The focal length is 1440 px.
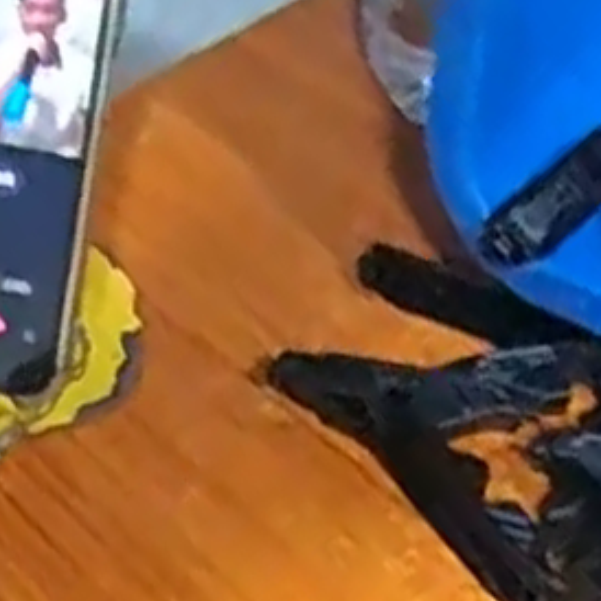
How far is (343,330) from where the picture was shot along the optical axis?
0.476 meters

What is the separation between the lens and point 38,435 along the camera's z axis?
0.444 metres

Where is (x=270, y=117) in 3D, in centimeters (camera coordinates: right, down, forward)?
(-1.1, -7.0, 54.8)

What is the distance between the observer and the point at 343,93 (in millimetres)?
563

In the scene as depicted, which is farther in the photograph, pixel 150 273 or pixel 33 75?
pixel 150 273

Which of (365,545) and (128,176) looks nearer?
(365,545)

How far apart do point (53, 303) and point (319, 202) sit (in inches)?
5.77

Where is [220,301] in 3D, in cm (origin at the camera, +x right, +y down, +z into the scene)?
(-2.7, 0.0, 48.7)

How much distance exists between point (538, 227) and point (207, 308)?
125 mm

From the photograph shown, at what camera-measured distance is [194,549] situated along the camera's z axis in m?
0.404

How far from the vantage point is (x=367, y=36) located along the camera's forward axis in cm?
57.5

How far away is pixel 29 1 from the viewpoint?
0.398m

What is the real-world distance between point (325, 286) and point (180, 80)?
0.406ft

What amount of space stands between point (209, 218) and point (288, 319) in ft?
0.160

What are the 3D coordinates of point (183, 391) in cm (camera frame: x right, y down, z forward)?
(-3.8, 2.9, 46.4)

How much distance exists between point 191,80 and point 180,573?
9.05 inches

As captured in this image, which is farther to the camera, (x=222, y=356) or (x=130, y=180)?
(x=130, y=180)

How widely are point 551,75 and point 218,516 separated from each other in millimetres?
162

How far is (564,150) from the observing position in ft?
1.448

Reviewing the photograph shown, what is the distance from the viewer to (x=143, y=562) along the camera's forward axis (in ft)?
1.304

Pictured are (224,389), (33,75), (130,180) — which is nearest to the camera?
(33,75)

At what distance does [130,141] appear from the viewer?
53.8 centimetres

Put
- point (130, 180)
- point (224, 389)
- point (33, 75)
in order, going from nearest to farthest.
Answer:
point (33, 75)
point (224, 389)
point (130, 180)
